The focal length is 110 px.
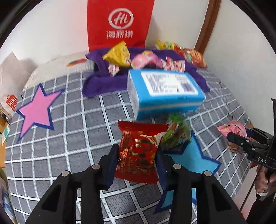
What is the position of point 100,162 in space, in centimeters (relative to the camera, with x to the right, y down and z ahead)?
(-3.0, 3.7, 8.2)

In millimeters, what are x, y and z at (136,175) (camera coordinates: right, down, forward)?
(1, 58, 100)

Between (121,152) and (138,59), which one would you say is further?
(138,59)

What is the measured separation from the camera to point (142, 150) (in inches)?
4.00

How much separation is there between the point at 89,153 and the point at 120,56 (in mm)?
225

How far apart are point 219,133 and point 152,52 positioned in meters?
0.277

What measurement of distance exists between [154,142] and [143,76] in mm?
131

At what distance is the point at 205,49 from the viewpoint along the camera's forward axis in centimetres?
50.1

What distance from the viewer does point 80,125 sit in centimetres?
17.8

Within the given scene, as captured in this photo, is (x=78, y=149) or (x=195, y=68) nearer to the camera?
(x=78, y=149)

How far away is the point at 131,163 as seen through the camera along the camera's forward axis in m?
0.102

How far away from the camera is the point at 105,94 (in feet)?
0.746

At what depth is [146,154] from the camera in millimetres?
101

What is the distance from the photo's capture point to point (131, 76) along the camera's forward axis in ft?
0.611

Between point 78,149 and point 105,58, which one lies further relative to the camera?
point 105,58

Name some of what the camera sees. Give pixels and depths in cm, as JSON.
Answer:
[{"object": "red snack packet", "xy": [138, 153], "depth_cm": 10.2}]

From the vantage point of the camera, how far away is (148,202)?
11.9cm

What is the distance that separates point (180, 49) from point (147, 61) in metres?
0.308
